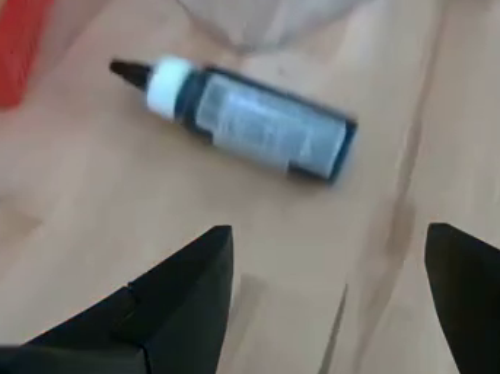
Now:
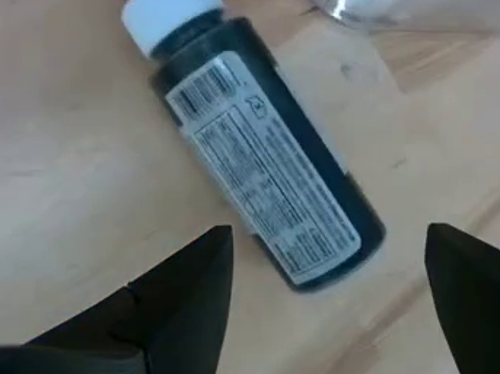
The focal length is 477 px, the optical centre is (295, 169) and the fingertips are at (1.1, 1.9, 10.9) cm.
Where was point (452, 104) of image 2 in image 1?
[358, 57]
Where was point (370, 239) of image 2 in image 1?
[350, 124]
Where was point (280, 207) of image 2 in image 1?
[291, 137]
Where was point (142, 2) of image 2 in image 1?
[154, 89]
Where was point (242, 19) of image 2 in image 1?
[209, 65]
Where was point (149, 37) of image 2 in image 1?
[167, 105]
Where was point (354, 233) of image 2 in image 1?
[339, 127]
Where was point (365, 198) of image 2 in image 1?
[333, 109]
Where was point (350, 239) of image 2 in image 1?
[338, 131]
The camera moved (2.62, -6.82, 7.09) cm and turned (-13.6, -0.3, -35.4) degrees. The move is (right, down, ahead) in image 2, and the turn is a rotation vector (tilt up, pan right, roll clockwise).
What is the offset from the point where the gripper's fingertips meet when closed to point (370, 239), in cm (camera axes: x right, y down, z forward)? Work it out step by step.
In image 1: (350, 124)
Lens distortion: small
Without the rotation = (350, 124) rotated by (13.6, 0.3, 35.4) degrees = (406, 56)
Disparity in y = 56 - 239 = -183 px
Pixels from centre = 56 - 169 = -113 px
Depth = (focal length × move down - pixels from centre × move ahead) / disparity = (477 × (-6.82) - (-113) × 7.09) / (-183) = (-3253.14 - (-801.17)) / (-183) = -2451.97 / (-183) = 13.4 cm
Right of the camera = (x - centre x) × depth / focal length = (370 - 295) × 13.4 / 477 = 2.1 cm
Down from the camera = (y - centre y) × depth / focal length = (239 - 169) × 13.4 / 477 = 2.0 cm
Offset = (right, down, depth) - fingertips = (2.1, 2.0, 13.4) - (1.1, 1.9, 10.9) = (1.0, 0.1, 2.5) cm
Between the fingers? no
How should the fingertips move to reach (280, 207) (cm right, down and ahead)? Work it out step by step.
In image 1: (291, 137)
Lens distortion: small
Without the rotation = (291, 137) rotated by (13.6, 0.3, 35.4) degrees = (348, 31)
Disparity in y = 31 - 207 = -176 px
Pixels from centre = 31 - 169 = -138 px
Depth = (focal length × move down - pixels from centre × move ahead) / disparity = (477 × (-6.82) - (-138) × 7.09) / (-176) = (-3253.14 - (-978.42)) / (-176) = -2274.72 / (-176) = 12.9 cm
Right of the camera = (x - centre x) × depth / focal length = (280 - 295) × 12.9 / 477 = -0.4 cm
Down from the camera = (y - centre y) × depth / focal length = (207 - 169) × 12.9 / 477 = 1.0 cm
Offset = (right, down, depth) - fingertips = (-0.4, 1.0, 12.9) - (1.1, 1.9, 10.9) = (-1.5, -0.9, 2.0) cm
Between the fingers? no
